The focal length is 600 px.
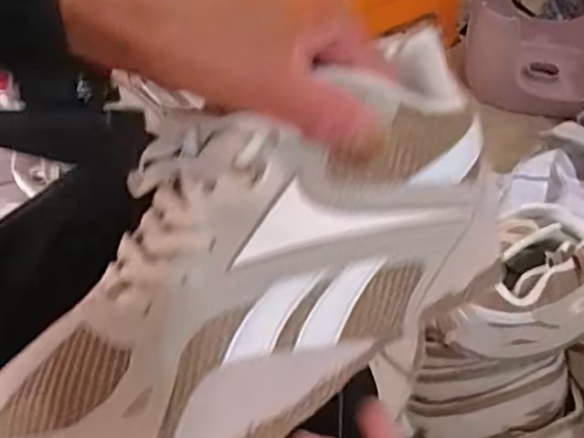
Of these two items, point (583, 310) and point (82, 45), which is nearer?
point (82, 45)

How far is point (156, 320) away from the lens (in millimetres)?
223

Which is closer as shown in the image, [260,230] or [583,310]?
[260,230]

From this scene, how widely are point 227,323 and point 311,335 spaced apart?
1.27 inches

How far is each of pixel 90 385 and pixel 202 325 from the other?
1.76 inches

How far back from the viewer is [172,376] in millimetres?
218

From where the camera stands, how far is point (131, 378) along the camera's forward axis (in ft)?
0.707

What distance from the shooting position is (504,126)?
3.200 ft

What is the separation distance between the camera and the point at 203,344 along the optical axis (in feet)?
0.726

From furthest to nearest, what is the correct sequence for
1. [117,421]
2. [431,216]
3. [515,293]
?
[515,293] > [431,216] > [117,421]

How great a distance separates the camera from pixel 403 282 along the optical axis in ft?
0.767

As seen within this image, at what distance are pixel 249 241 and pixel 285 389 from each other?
0.188 feet

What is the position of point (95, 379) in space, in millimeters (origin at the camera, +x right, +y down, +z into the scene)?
(-71, 58, 216)

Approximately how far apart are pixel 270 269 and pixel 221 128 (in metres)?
0.063

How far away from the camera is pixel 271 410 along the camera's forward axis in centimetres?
22.4

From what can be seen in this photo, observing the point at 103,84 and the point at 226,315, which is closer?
the point at 226,315

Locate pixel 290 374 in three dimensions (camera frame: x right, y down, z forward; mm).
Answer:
(-1, 59, 226)

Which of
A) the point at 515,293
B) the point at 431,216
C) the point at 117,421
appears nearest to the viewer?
the point at 117,421

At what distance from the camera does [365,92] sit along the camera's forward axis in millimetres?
231

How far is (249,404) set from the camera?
0.727 feet

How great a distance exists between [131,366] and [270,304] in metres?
0.055

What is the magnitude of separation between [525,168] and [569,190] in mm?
72

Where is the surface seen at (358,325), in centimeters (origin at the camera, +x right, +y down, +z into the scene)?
(2.6, 4.2, 23.2)
